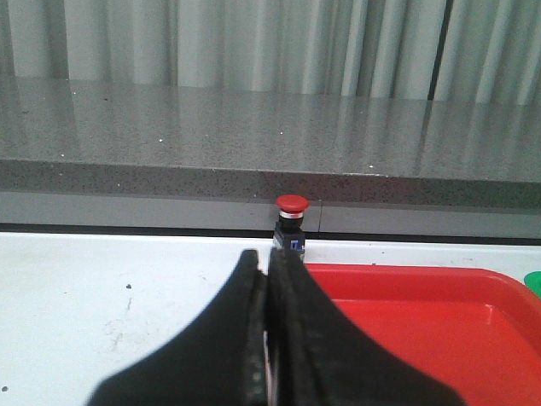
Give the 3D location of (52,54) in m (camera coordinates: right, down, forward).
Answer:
(-0.531, -0.363, 1.013)

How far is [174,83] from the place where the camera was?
104.6 centimetres

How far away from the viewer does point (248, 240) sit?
21.64 inches

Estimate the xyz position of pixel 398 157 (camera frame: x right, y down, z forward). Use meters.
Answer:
(0.184, -0.066, 0.599)

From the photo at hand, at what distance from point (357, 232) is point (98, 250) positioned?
13.09 inches

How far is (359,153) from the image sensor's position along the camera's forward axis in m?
0.605

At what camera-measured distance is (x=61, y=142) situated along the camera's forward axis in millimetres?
570

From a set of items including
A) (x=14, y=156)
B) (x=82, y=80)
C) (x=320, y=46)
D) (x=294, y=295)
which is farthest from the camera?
(x=82, y=80)

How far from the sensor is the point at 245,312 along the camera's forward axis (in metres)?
0.084

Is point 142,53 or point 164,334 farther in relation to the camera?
point 142,53

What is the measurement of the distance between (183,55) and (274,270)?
0.980 m

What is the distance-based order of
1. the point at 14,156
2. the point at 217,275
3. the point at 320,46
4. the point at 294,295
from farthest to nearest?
the point at 320,46, the point at 14,156, the point at 217,275, the point at 294,295

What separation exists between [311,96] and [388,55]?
0.200 meters

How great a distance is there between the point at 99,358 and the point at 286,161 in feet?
1.039

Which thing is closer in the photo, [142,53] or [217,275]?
[217,275]

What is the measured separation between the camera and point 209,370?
0.207 feet

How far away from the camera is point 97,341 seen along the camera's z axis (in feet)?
1.208

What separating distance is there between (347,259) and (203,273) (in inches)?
6.96

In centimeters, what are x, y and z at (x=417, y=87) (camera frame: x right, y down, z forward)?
(35.8, -28.1, 101.0)

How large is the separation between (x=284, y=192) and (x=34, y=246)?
12.09 inches

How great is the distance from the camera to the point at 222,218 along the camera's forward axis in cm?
55.3

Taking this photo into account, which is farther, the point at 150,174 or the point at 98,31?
the point at 98,31

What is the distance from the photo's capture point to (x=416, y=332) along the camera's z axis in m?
0.396
